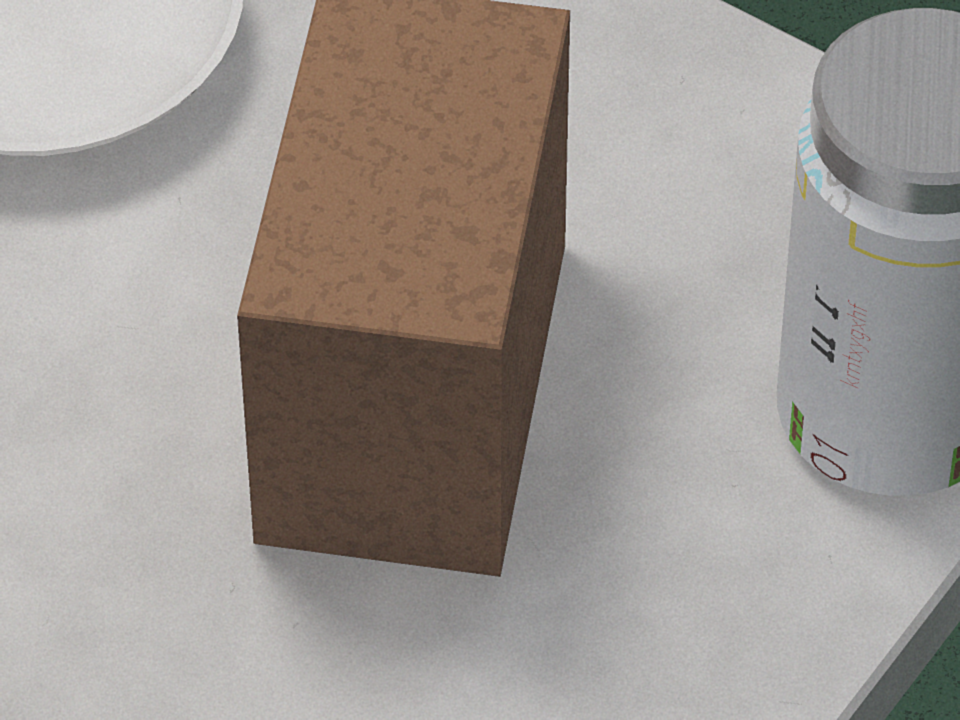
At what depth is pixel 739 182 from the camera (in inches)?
48.70

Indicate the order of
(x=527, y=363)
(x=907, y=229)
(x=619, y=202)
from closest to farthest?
(x=907, y=229)
(x=527, y=363)
(x=619, y=202)

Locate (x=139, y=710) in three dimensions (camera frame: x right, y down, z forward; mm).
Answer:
(-86, 88, 1132)

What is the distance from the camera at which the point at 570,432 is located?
118.5cm

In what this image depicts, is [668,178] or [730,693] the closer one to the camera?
[730,693]

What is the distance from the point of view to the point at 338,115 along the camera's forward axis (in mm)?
1124

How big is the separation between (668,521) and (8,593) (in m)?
0.171

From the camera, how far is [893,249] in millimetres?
1086

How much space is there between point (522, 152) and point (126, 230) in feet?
0.506

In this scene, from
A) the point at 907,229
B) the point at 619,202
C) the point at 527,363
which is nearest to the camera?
the point at 907,229

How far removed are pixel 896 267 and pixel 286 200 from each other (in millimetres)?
150

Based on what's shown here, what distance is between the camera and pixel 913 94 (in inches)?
42.67

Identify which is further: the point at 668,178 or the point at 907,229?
the point at 668,178

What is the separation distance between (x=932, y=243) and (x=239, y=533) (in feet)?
0.667

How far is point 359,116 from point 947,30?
0.485ft

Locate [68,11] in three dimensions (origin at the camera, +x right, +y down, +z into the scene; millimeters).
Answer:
(-116, -98, 1270)

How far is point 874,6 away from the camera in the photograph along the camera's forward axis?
2406 mm

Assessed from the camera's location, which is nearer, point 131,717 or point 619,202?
point 131,717

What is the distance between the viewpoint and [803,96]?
1256 mm

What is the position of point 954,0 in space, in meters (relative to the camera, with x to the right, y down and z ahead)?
(0.254, -0.192, 2.408)

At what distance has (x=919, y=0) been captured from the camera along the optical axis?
2408 mm

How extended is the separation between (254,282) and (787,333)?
0.146m

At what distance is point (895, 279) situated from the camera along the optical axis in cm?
109.5
